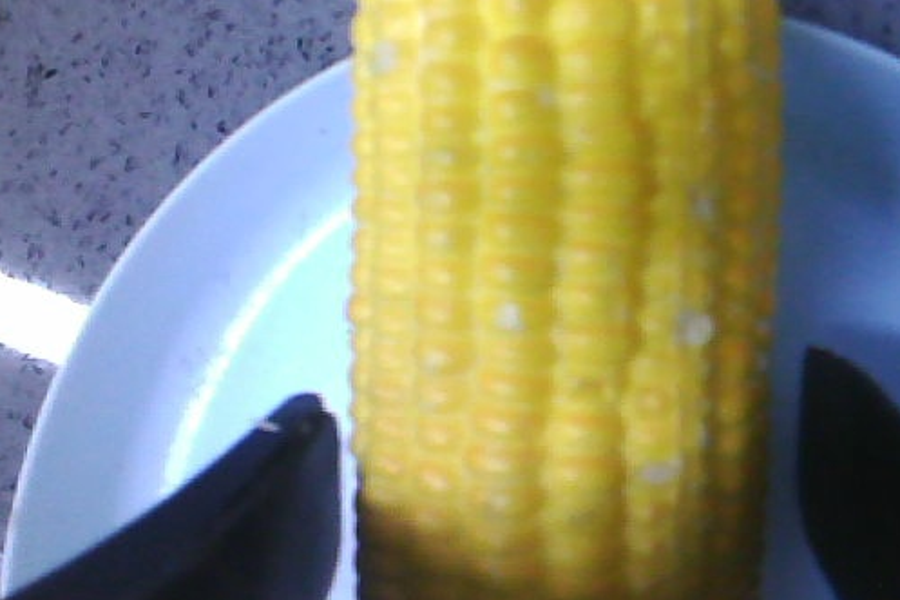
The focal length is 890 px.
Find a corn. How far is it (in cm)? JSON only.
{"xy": [569, 24], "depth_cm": 8.7}
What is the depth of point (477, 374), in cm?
8.8
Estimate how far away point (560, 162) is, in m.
0.086
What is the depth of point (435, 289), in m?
0.090
